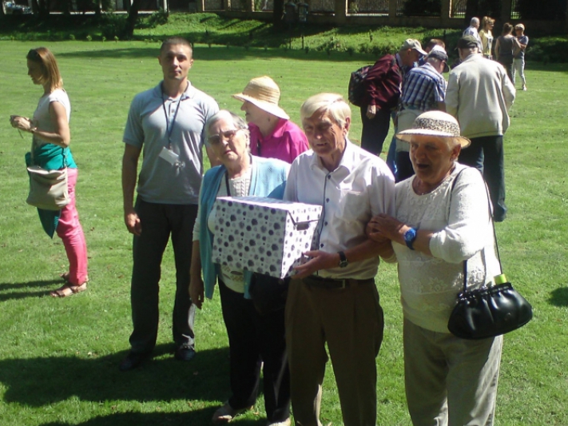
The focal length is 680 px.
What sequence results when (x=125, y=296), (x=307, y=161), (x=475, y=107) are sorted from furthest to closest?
(x=475, y=107), (x=125, y=296), (x=307, y=161)

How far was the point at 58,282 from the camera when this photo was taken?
6.53 m

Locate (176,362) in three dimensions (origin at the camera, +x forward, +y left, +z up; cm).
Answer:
(502, 79, -110)

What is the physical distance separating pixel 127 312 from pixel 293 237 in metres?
3.02

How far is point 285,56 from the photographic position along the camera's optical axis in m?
32.0

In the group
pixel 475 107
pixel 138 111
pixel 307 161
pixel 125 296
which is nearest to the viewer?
pixel 307 161

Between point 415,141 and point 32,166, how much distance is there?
4.08 meters

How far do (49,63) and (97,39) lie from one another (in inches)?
1479

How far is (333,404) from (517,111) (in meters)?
13.5

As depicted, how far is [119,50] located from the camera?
3316 centimetres

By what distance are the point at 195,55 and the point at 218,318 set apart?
26.6 metres

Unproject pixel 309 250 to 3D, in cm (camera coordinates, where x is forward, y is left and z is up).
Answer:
(337, -13, -19)

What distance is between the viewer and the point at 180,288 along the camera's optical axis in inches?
197

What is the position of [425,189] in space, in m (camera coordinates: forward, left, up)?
(3.21, -0.66, 0.11)

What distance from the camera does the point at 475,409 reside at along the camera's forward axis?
3.18 m

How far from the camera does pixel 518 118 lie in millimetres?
15289

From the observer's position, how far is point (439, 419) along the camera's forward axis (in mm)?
3495

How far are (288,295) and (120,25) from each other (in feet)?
150

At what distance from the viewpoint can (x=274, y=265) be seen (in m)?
3.27

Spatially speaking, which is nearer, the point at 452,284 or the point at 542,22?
the point at 452,284

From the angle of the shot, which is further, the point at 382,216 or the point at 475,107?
the point at 475,107

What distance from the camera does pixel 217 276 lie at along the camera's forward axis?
13.5 feet

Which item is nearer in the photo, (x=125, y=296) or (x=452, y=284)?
(x=452, y=284)
